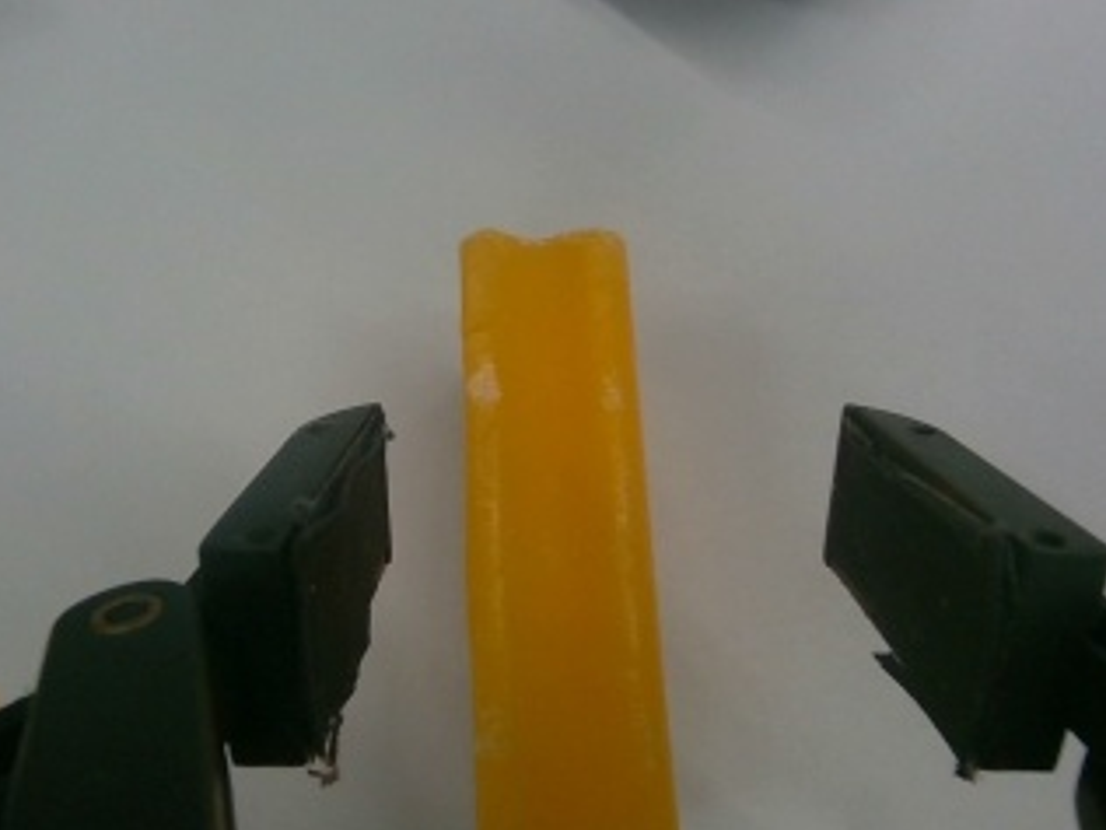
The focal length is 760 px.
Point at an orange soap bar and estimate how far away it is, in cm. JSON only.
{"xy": [575, 775], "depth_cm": 10.3}
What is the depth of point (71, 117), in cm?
21.0
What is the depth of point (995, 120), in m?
0.210
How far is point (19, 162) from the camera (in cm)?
20.6
